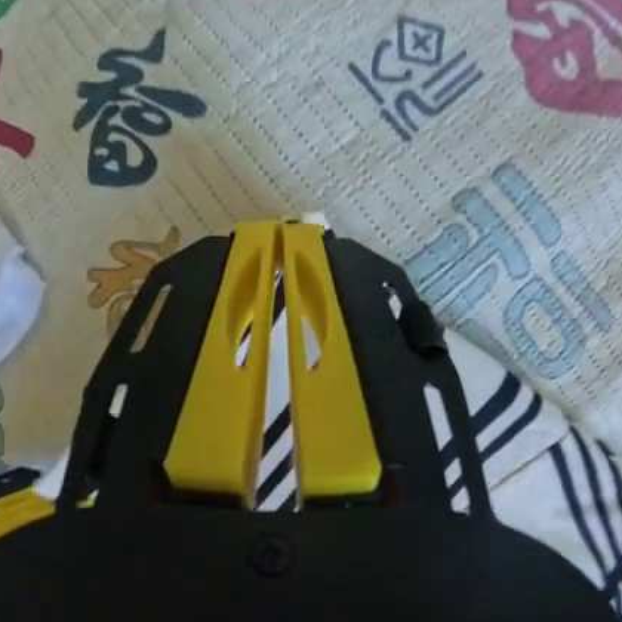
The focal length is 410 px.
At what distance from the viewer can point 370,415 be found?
0.073 m

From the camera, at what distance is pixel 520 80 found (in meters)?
0.201

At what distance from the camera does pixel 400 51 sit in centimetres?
19.6

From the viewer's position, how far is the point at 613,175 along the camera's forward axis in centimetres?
21.0

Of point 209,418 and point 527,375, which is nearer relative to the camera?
point 209,418

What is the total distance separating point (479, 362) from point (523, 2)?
0.725 feet

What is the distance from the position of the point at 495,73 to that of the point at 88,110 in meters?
0.238

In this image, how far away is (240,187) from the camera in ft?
0.667

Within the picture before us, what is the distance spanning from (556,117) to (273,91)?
16.8 centimetres

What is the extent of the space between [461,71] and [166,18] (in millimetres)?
174

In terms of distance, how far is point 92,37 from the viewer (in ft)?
0.616

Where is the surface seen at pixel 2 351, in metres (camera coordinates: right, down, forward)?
(-0.189, 0.033, 0.214)

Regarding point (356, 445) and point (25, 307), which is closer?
point (356, 445)

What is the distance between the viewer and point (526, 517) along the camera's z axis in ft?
0.762

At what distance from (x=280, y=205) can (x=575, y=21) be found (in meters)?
0.231

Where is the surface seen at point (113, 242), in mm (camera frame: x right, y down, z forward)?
(-107, -35, 206)

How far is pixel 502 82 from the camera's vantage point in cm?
20.1

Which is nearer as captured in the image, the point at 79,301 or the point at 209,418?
the point at 209,418

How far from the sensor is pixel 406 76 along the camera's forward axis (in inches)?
7.80

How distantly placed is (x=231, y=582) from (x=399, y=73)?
9.01 inches

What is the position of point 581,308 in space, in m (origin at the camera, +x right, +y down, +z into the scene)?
(0.161, 0.004, 0.221)
